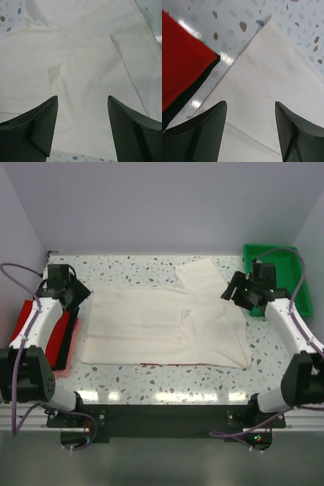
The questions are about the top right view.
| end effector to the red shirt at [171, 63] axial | 30 millimetres. |
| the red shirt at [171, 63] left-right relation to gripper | Left. |
